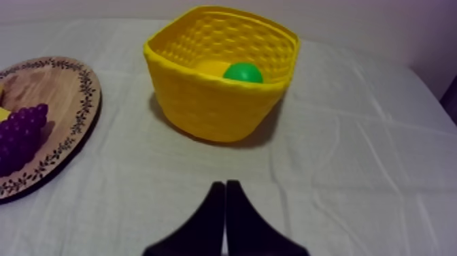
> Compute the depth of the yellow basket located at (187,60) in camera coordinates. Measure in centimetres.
42.1
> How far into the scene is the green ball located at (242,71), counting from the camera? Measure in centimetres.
38.1
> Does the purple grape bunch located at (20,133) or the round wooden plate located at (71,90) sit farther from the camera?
round wooden plate
